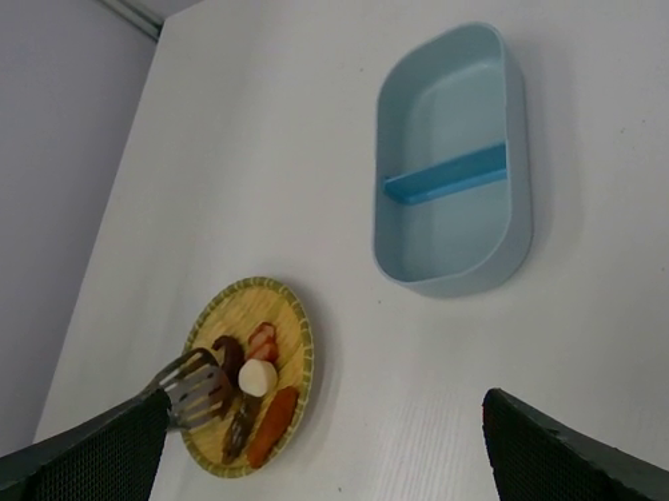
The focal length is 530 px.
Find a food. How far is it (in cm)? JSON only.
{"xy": [279, 413], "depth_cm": 40.8}
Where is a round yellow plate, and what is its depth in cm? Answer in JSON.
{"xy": [259, 299], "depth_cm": 47.7}
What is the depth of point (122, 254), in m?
0.714
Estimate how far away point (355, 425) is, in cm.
39.5
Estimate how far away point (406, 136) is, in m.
0.414
